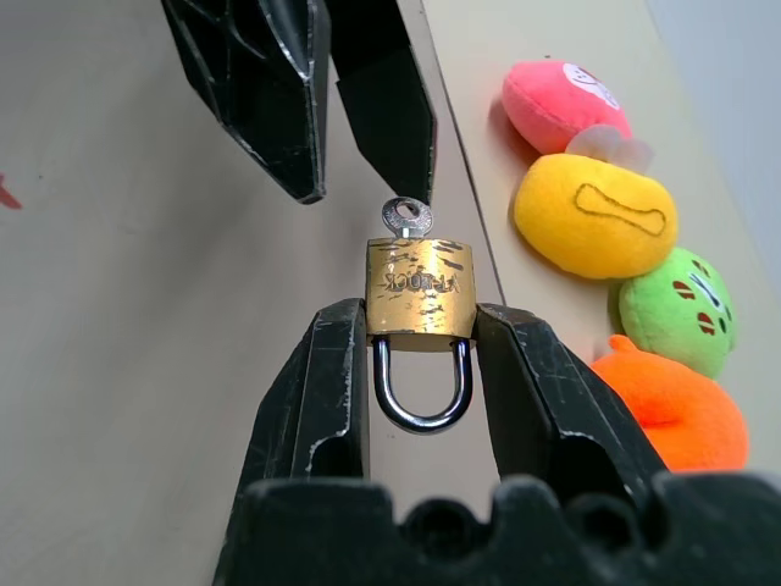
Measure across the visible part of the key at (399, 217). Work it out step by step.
True span ≈ 1.3 cm
Edges: (382, 217), (432, 217)
Span in pixels = 432 - 382 = 50 px
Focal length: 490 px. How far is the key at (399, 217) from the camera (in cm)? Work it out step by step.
Distance from the camera = focal length × true span / span in pixels = 490 × 1.3 / 50 = 12.7 cm
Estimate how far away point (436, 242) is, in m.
0.111
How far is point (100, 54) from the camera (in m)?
0.188
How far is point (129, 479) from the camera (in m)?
0.144
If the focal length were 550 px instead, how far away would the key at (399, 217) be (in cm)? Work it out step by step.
Distance from the camera = focal length × true span / span in pixels = 550 × 1.3 / 50 = 14.3 cm
